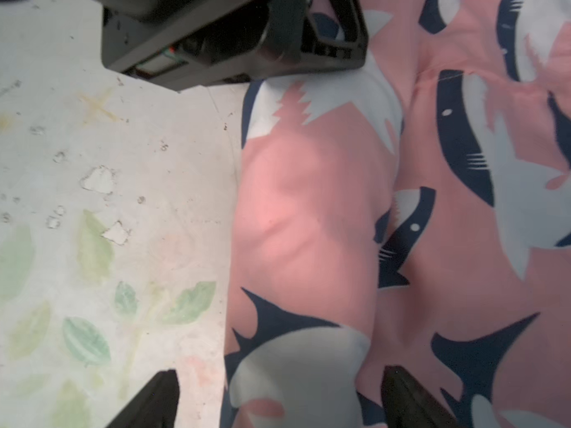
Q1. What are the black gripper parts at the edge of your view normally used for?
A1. They are used for grasping and holding things.

Q2. Depth to the spot at pixel (473, 263), please. (in cm) Roughly is fine.
A2. about 16 centimetres

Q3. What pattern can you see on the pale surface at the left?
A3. It has a faded pattern of green leaves.

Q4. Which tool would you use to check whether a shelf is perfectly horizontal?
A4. A spirit level

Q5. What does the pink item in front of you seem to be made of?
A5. Soft fabric

